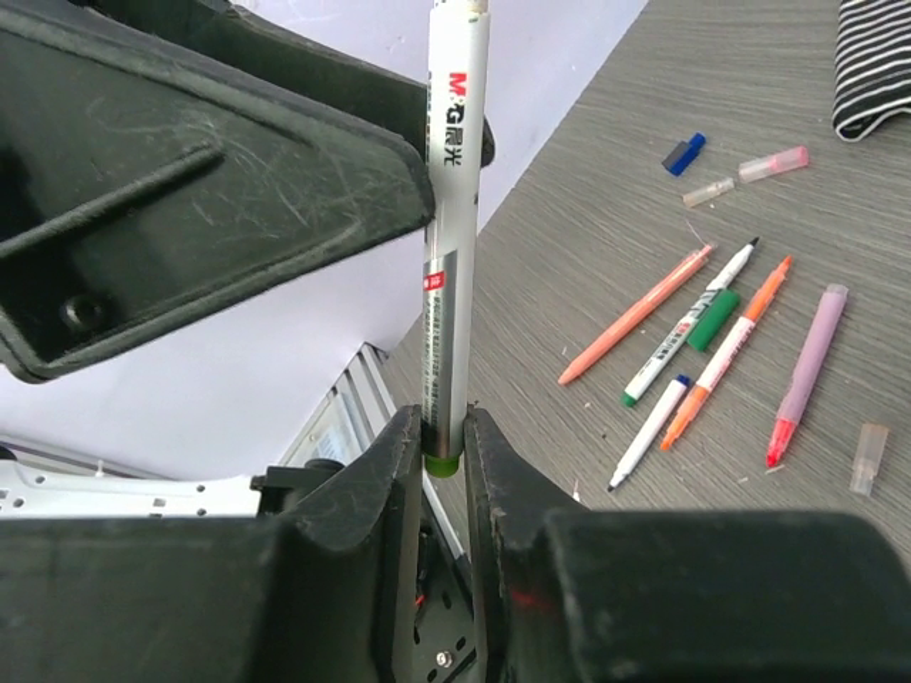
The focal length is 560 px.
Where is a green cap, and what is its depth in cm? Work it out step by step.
Location: (726, 302)
Opposite edges: (694, 346), (734, 291)
Size in the image = √((734 − 694)² + (346 − 291)²) = 68 px
Actual size ≈ 4.2 cm
Distance = focal length × actual size ÷ size in the image = 560 × 4.2 ÷ 68 = 34.6 cm
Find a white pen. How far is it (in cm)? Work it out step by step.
Location: (669, 347)
Opposite edges: (624, 403), (756, 237)
Size in the image = √((756 − 624)² + (403 − 237)²) = 212 px
Actual size ≈ 13.4 cm
Distance = focal length × actual size ÷ size in the image = 560 × 13.4 ÷ 212 = 35.4 cm
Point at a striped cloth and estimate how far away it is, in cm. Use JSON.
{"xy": [874, 27], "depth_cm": 34.1}
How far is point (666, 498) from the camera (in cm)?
33.2
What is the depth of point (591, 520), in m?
0.034
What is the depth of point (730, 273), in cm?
35.3
